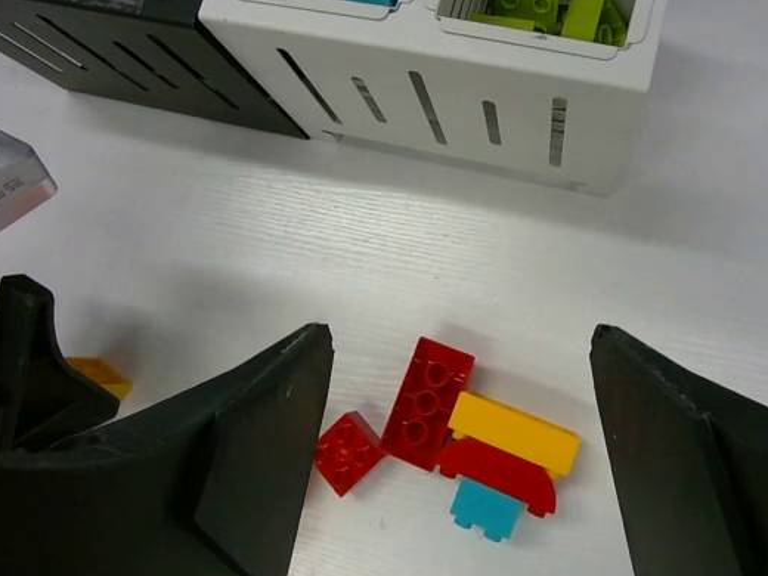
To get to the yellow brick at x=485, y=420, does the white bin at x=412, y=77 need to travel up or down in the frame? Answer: down
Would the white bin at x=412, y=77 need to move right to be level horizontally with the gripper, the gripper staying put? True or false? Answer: true
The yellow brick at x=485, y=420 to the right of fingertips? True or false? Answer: true
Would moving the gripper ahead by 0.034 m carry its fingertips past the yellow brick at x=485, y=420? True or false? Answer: false
